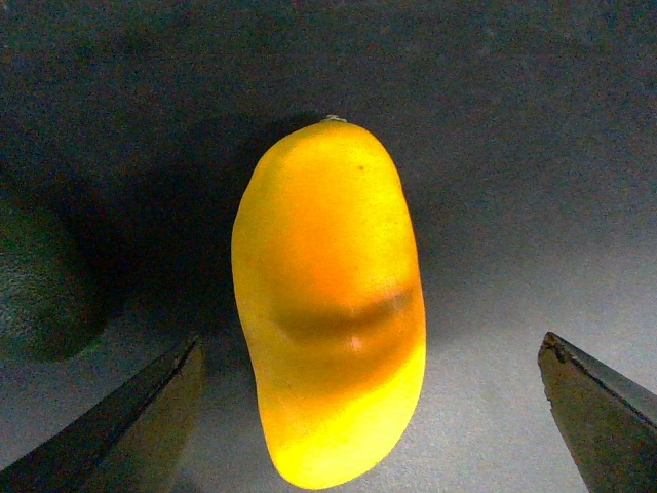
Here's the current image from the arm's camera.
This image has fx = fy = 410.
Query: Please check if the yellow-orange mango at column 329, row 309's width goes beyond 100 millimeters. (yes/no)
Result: no
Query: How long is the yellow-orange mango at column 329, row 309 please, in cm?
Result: Probably 10.6 centimeters.
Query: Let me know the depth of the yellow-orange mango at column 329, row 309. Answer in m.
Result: It's 0.110 meters away.
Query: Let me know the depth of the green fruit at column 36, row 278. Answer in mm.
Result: Somewhere near 120 millimeters.
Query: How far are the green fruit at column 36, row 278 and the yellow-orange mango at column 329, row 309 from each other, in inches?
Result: Just about 3.5 inches.
